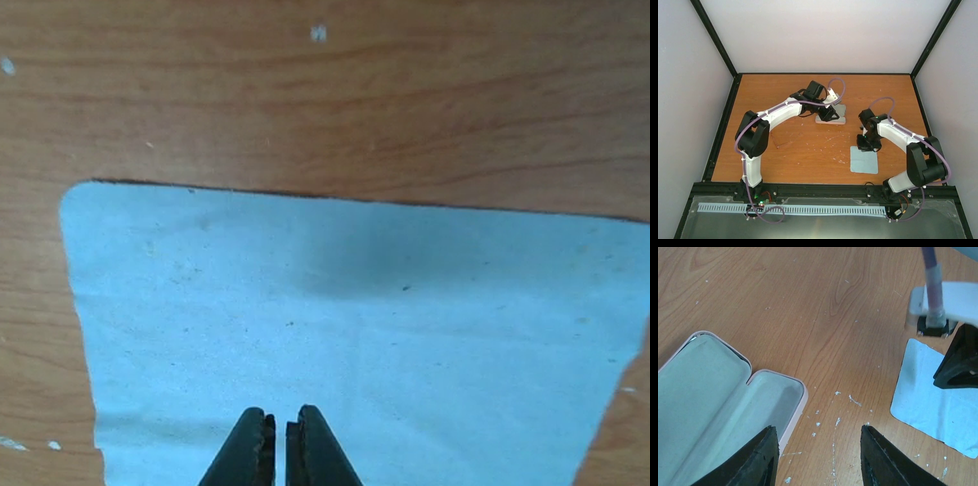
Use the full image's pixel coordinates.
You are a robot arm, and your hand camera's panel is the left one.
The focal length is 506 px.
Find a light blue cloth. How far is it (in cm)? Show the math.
Pixel: (364, 333)
Edge pixels: (86, 362), (613, 394)
Span in the image = sqrt((613 - 86)^2 + (394 - 362)^2) = 528 px
Real span ≈ 13.4 cm
Depth = focal length * real span / span in the image = 506 * 13.4 / 528 = 12.8 cm
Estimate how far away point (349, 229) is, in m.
0.109
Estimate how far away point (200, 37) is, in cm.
9.5
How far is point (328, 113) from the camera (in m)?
0.099
